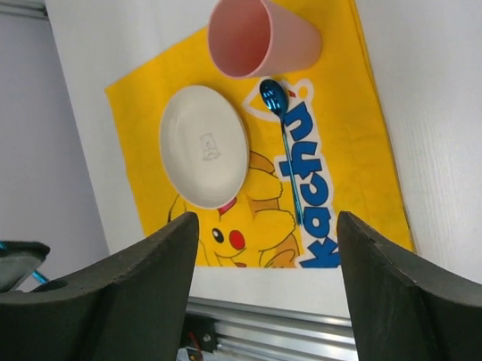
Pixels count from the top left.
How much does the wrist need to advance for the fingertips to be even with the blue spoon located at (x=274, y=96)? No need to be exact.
0.29 m.
